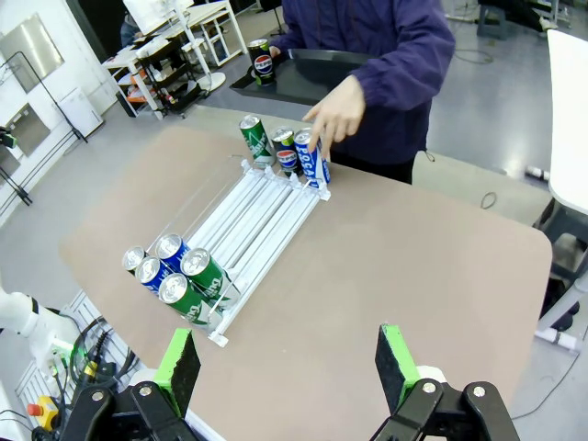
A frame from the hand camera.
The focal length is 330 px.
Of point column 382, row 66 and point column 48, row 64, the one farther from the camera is point column 48, row 64.
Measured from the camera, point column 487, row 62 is 2.4 metres away.
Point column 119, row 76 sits 3.0 metres from the camera.
